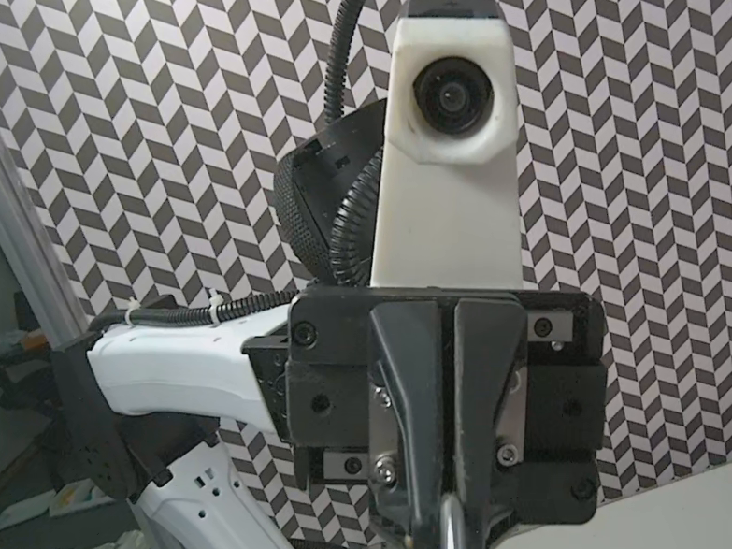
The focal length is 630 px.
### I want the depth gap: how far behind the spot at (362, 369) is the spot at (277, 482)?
601 millimetres

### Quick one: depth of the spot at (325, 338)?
184 millimetres

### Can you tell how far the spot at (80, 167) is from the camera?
691 millimetres

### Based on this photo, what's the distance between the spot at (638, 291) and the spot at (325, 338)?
641 millimetres

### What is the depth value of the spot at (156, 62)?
667 millimetres

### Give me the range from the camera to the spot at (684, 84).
663 millimetres

